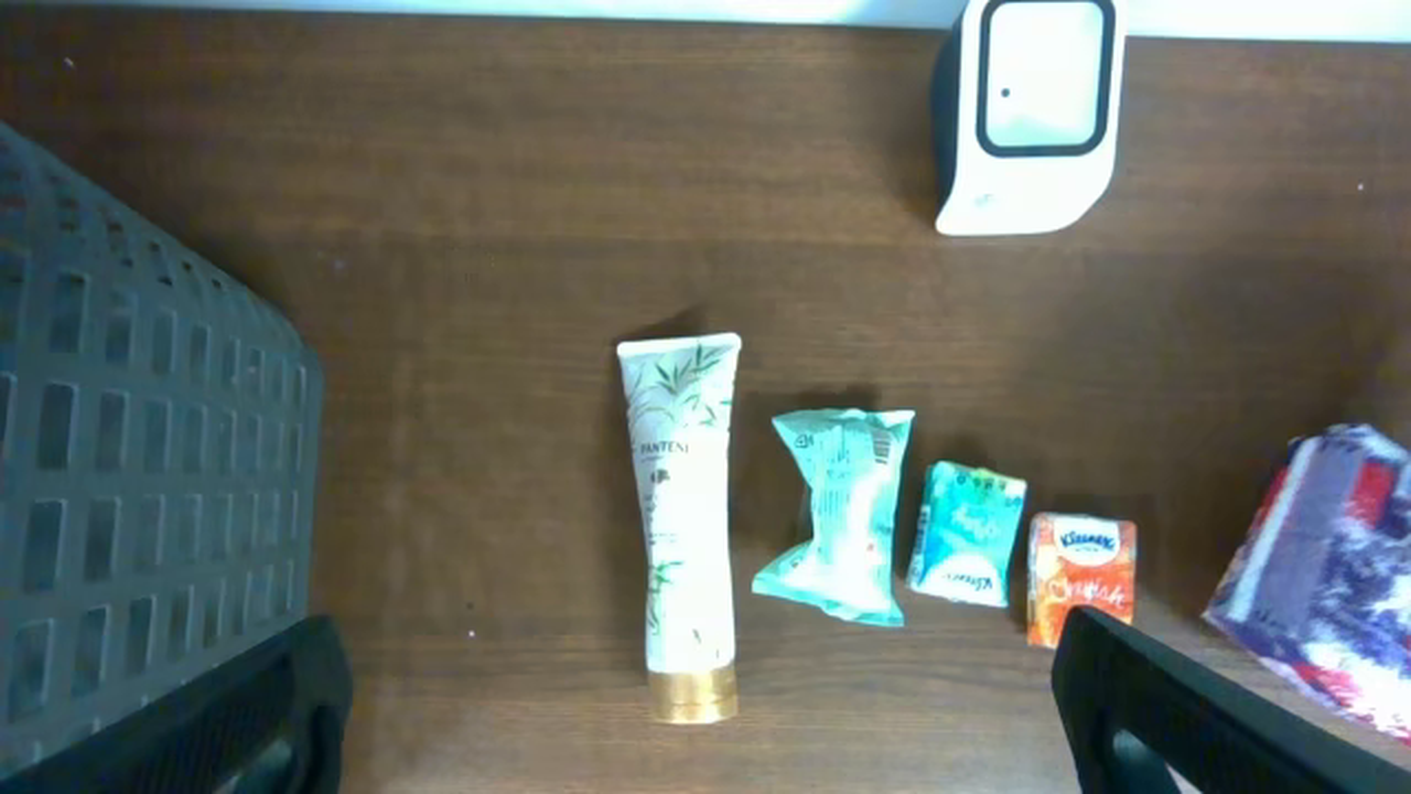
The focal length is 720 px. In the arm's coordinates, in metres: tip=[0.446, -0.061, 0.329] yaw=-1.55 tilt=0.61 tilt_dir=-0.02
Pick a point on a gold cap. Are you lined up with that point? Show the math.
Gold cap: pixel (693, 695)
Where the gripper would land if lowered vertically: (692, 542)
Error right in the image ≈ 0.001 m
Error up in the image ≈ -0.080 m
Image right, in the arm's axes = (cos(yaw), sin(yaw)) = (cos(-1.55), sin(-1.55)) = (0.021, -1.000)
Image up, in the arm's axes = (-sin(yaw), cos(yaw)) = (1.000, 0.021)
Move = error right * image right + error up * image up = 0.001 * (0.021, -1.000) + (-0.080) * (1.000, 0.021) = (-0.080, -0.003) m
Goal = tip + move = (0.446, -0.061) + (-0.080, -0.003) = (0.366, -0.064) m
Length of the move = sqrt((-0.080)^2 + (-0.003)^2) = 0.080 m
Lined up (within 0.02 m)? 0.080 >= 0.02, so no
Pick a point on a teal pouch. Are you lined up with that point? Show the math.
Teal pouch: pixel (830, 574)
Where the gripper would land if lowered vertically: (692, 542)
Error right in the image ≈ 0.074 m
Error up in the image ≈ -0.017 m
Image right, in the arm's axes = (cos(yaw), sin(yaw)) = (cos(-1.55), sin(-1.55)) = (0.021, -1.000)
Image up, in the arm's axes = (-sin(yaw), cos(yaw)) = (1.000, 0.021)
Move = error right * image right + error up * image up = 0.074 * (0.021, -1.000) + (-0.017) * (1.000, 0.021) = (-0.015, -0.074) m
Goal = tip + move = (0.446, -0.061) + (-0.015, -0.074) = (0.431, -0.135) m
Length of the move = sqrt((-0.015)^2 + (-0.074)^2) = 0.076 m
Lined up (within 0.02 m)? 0.076 >= 0.02, so no
